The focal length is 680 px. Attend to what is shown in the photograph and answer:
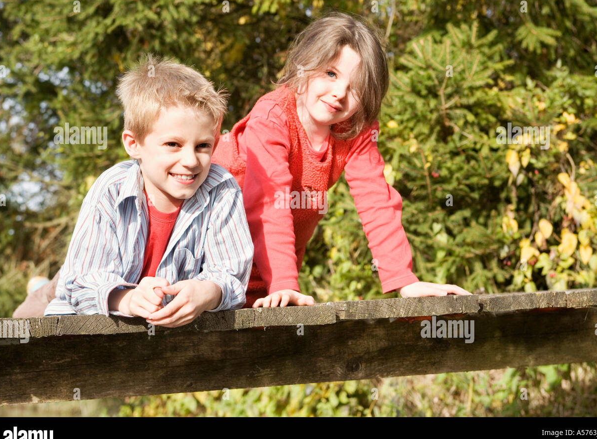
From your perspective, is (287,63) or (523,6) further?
(523,6)

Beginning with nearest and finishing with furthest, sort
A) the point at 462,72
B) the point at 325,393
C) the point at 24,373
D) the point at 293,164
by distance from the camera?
the point at 24,373, the point at 293,164, the point at 462,72, the point at 325,393

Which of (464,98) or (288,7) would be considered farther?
(288,7)

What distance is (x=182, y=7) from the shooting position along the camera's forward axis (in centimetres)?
486

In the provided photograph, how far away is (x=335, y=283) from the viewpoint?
16.2ft

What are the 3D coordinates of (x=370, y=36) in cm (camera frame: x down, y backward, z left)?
(-73, -269, -28)

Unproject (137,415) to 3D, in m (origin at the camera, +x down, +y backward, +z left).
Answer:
(1.78, -6.10, 1.46)

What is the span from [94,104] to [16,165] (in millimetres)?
2025

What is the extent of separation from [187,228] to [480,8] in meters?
3.74

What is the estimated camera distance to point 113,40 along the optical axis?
510 cm

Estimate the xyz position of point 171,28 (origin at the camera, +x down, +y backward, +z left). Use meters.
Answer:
(-1.37, -4.84, 0.91)

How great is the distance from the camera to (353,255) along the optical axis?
5.00 meters

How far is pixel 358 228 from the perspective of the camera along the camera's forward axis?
452 cm

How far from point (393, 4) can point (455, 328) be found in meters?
3.47

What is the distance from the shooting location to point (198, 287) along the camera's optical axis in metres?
1.79

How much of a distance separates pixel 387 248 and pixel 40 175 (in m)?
5.41

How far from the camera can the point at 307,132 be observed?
9.04 feet

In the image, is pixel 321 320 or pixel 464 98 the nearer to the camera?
pixel 321 320

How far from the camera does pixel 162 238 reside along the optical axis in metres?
2.19

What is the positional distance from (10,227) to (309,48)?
533cm

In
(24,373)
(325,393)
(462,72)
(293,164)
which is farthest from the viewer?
(325,393)

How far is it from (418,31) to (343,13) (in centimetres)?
291

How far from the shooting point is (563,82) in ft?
14.6
